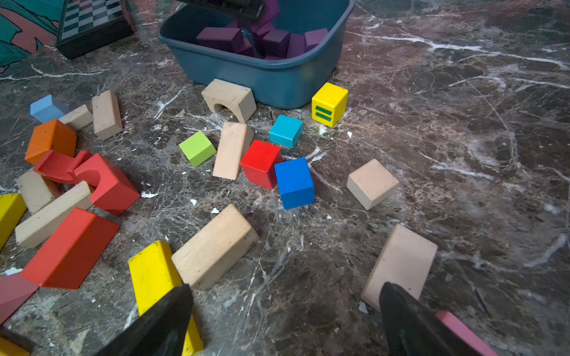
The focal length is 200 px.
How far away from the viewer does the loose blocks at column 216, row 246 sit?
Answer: about 15.2 centimeters
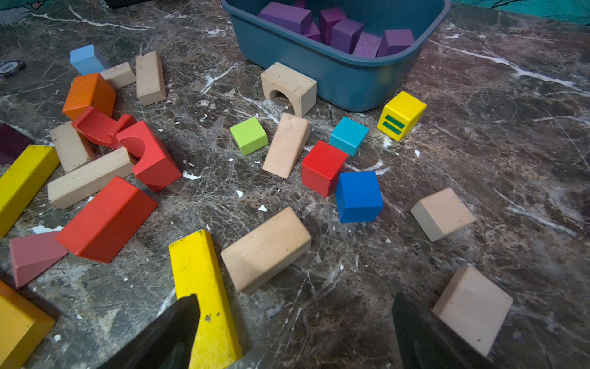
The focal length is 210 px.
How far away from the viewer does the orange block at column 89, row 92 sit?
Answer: about 23.7 centimeters
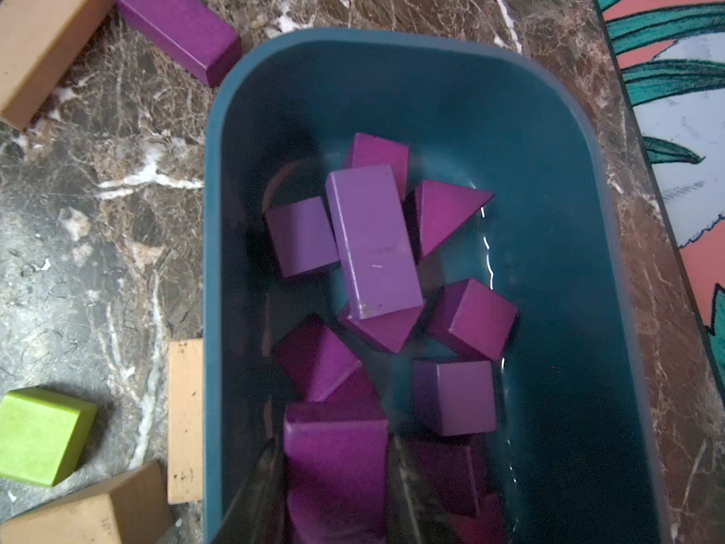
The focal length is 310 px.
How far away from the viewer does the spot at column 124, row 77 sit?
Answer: about 15.9 centimeters
